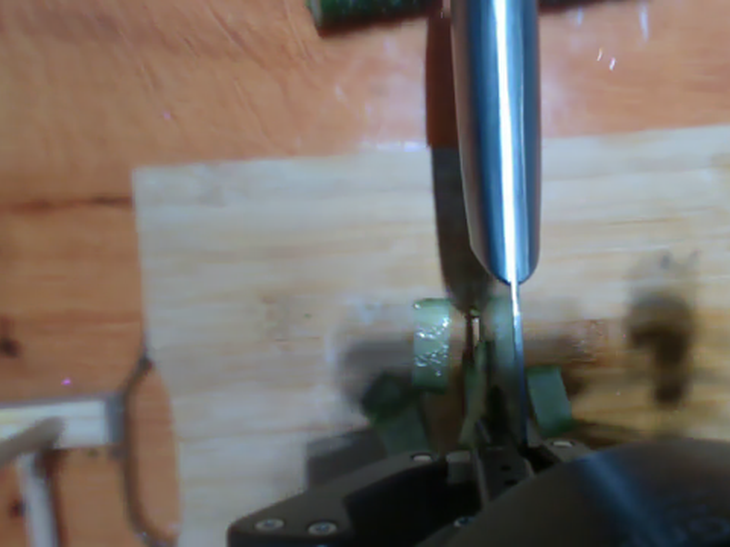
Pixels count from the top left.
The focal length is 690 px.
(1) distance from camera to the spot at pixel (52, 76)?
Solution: 30.2 centimeters
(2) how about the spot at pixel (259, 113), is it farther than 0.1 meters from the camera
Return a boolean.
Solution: true
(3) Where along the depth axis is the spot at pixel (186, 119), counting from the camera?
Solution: 29.9 centimeters
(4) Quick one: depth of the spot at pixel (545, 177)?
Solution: 27.2 centimeters
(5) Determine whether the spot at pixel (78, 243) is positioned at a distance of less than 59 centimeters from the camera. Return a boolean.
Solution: true
